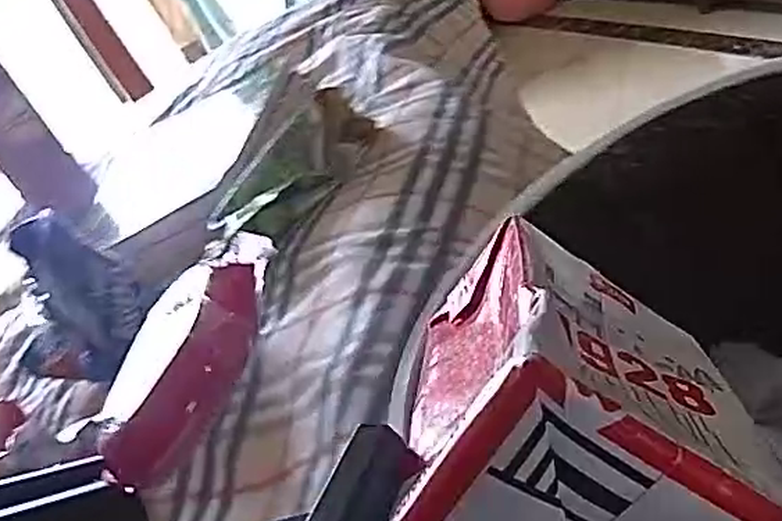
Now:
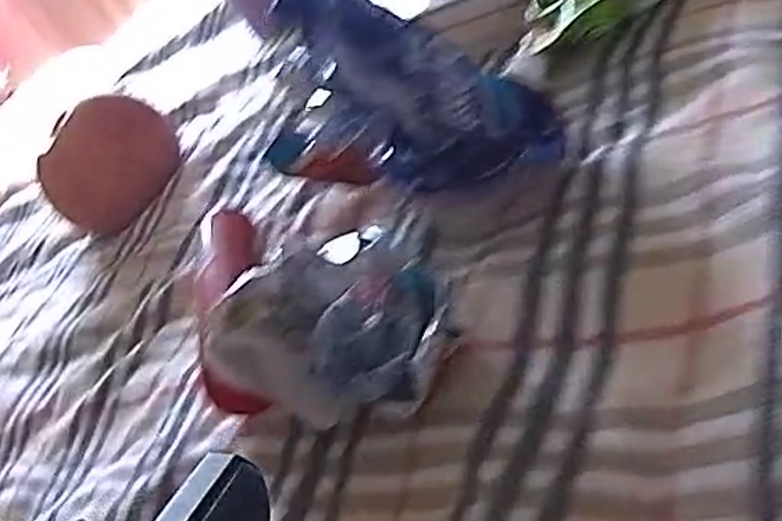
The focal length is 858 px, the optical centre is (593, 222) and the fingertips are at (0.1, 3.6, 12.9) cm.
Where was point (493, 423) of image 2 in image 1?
out of view
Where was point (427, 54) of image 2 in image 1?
[107, 282]
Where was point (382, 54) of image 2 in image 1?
[77, 283]
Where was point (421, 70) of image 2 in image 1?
[103, 295]
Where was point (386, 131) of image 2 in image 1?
[83, 343]
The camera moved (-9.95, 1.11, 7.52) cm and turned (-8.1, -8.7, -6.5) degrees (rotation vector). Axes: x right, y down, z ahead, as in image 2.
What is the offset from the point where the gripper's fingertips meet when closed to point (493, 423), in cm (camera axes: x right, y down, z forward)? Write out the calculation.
Match in image 1: out of view, so can't triangulate
Depth by eye ≈ 22.3 cm
Right of the camera = (x − centre x) × depth ÷ focal length = (493 − 593) × 22.3 ÷ 858 = -2.6 cm
Down from the camera = (y − centre y) × depth ÷ focal length = (423 − 222) × 22.3 ÷ 858 = 5.2 cm
Offset = (right, down, depth) − fingertips = (-2.6, 5.2, 22.3) − (0.1, 3.6, 12.9) = (-2.7, 1.6, 9.4) cm
Between the fingers? no
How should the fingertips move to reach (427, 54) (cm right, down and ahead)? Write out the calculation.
Match in image 1: (107, 282)
Lens distortion: too large to triangulate
Depth by eye ≈ 27.4 cm
Right of the camera ≈ -5.5 cm
Down from the camera ≈ -5.5 cm
Offset = (right, down, depth) − fingertips = (-5.5, -5.5, 27.4) − (0.1, 3.6, 12.9) = (-5.6, -9.1, 14.5) cm
Between the fingers? no
